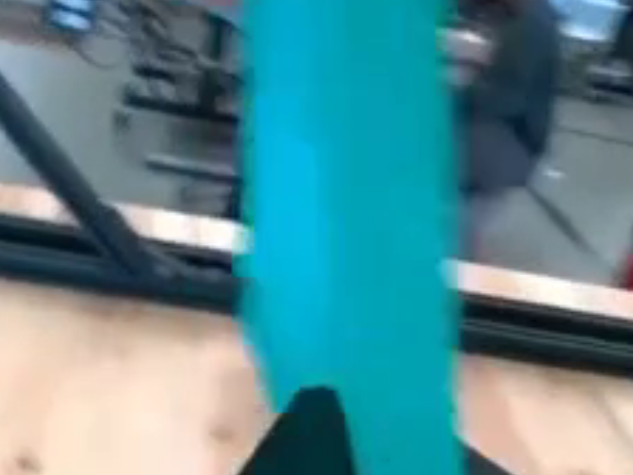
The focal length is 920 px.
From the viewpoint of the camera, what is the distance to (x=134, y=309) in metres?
0.648

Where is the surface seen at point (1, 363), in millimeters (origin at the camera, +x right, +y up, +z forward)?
(-194, -77, 545)

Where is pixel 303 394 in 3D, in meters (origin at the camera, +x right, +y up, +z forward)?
(-0.002, -0.017, 0.101)

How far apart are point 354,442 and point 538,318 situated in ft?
2.290

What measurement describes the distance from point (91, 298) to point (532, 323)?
351mm

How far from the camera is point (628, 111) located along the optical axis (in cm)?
495.6

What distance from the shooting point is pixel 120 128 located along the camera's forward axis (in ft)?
11.097

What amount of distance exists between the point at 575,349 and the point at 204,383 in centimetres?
30.8

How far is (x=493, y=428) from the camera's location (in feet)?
2.005

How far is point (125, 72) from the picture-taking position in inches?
145.89

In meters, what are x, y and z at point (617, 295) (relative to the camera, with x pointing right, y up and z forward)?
(0.276, -0.054, 0.864)

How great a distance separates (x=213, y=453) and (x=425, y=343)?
44.2 centimetres

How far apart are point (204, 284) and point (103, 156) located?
8.342 feet

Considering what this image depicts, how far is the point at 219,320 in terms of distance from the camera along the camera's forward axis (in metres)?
0.659

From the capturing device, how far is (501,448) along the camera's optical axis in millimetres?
591

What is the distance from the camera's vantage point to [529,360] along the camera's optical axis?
71.7 centimetres

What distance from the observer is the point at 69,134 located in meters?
3.235
